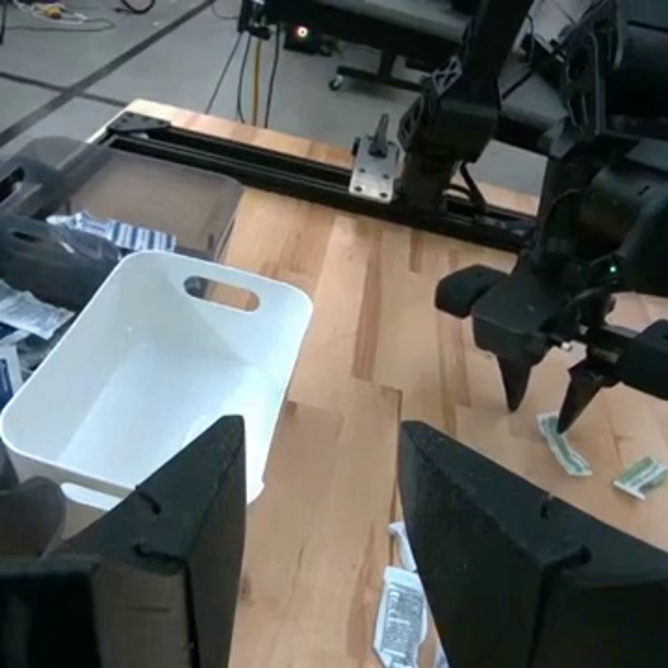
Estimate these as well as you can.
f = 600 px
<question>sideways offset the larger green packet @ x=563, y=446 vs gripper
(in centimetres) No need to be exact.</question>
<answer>right: 21</answer>
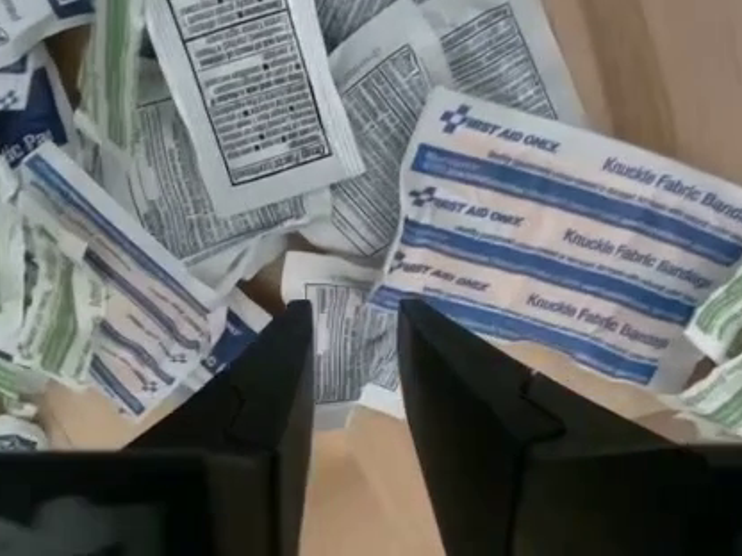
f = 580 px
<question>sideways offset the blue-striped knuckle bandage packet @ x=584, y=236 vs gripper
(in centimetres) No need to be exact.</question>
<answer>right: 5</answer>
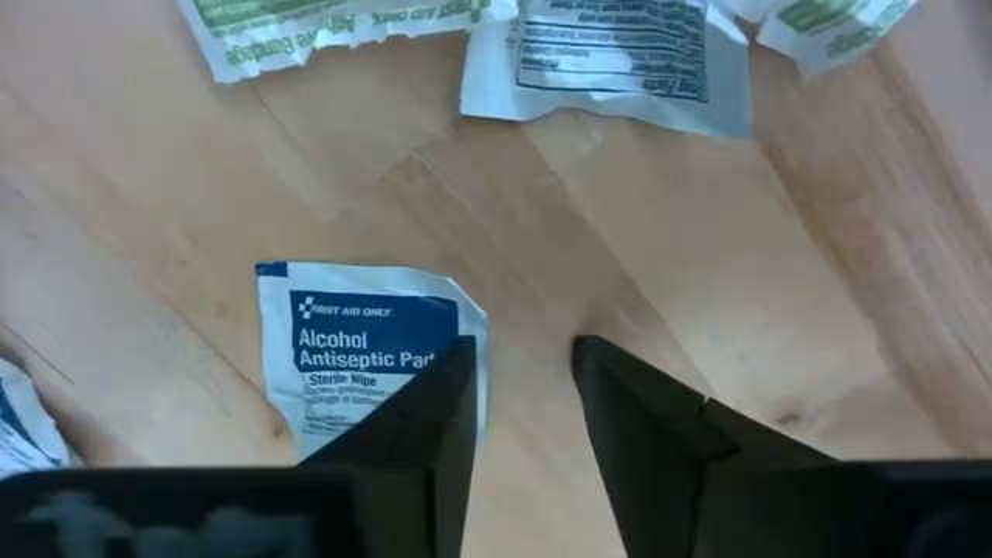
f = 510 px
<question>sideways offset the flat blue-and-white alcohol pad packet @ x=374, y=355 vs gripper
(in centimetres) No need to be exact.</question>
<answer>left: 4</answer>
